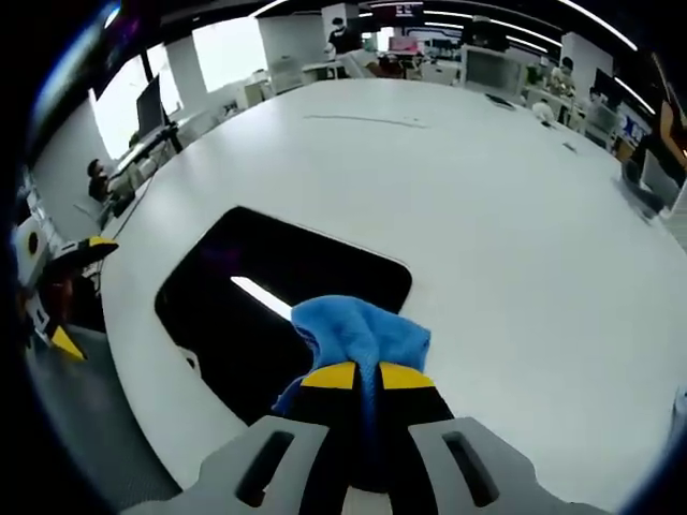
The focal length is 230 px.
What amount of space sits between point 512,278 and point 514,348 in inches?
2.39

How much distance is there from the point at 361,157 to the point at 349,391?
285mm

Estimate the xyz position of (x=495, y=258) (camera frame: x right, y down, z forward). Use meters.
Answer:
(0.120, -0.004, 0.172)

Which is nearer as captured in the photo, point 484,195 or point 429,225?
point 429,225

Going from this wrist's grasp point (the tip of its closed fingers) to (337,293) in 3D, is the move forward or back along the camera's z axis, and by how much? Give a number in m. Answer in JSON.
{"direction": "forward", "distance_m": 0.034}

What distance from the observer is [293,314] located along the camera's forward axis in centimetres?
13.3

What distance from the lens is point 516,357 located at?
121 millimetres

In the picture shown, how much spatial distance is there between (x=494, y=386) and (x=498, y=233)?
0.140 m

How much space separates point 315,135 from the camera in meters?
0.359

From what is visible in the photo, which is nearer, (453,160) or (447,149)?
(453,160)

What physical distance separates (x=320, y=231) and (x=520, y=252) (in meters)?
0.190

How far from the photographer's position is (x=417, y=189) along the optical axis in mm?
234

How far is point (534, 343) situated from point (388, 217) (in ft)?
0.558

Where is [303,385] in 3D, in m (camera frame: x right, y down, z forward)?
(-0.022, 0.050, 0.081)

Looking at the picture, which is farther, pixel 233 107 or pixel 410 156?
pixel 233 107

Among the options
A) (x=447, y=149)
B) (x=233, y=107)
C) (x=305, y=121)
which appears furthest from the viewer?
(x=233, y=107)

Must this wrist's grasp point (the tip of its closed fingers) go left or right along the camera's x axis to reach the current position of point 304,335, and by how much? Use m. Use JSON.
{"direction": "left", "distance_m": 0.043}

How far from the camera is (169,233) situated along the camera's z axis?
24.7cm

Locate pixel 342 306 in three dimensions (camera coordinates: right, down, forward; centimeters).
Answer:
(-0.8, 2.6, 13.2)

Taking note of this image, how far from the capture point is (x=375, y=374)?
0.330 feet

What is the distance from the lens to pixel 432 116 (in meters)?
0.390

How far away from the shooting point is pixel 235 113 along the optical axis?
3.350 m

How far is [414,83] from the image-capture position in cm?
68.7

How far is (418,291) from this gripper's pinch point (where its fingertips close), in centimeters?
5.9

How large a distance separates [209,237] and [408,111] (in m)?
0.465

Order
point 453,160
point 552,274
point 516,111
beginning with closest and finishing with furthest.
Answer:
point 552,274, point 453,160, point 516,111

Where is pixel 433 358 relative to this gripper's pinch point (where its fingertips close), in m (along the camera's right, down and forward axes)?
(0.038, 0.007, 0.004)
